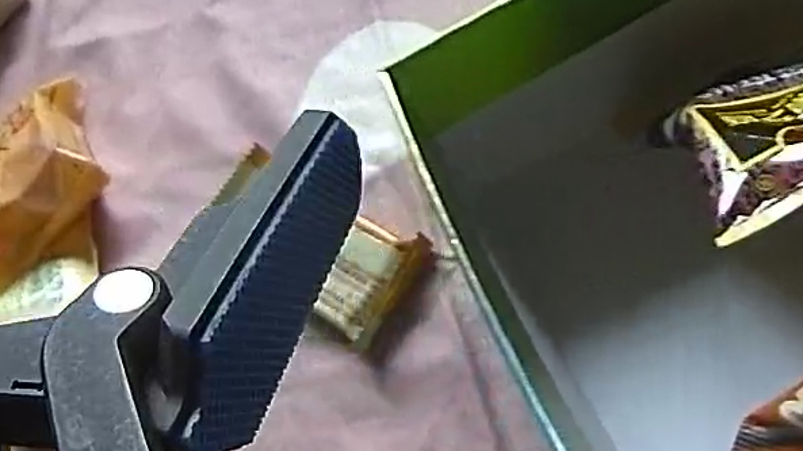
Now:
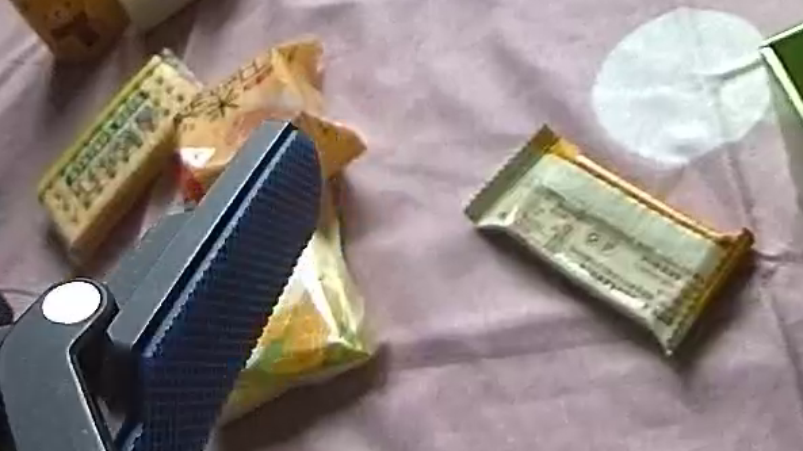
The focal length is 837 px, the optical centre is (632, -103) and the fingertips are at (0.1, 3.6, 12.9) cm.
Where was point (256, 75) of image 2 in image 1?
[22, 117]
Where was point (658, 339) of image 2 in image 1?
[351, 339]
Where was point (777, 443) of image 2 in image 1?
[463, 432]
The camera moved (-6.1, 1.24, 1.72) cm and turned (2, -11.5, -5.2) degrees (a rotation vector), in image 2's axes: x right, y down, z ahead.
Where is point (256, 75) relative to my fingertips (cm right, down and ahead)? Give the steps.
In image 1: (22, 117)
Lens distortion: too large to triangulate
Depth ≈ 32.5 cm
Right of the camera ≈ -16.0 cm
Down from the camera ≈ 7.6 cm
From the fingertips = (right, down, depth) − fingertips = (-16.0, 7.6, 32.5) − (0.1, 3.6, 12.9) = (-16.1, 4.0, 19.6) cm
Between the fingers? no
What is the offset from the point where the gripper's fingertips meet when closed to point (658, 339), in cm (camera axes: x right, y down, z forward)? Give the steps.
In image 1: (351, 339)
Lens distortion: too large to triangulate
Depth ≈ 21.4 cm
Right of the camera ≈ 0.8 cm
Down from the camera ≈ 12.6 cm
From the fingertips = (right, down, depth) − fingertips = (0.8, 12.6, 21.4) − (0.1, 3.6, 12.9) = (0.7, 9.0, 8.5) cm
Between the fingers? no
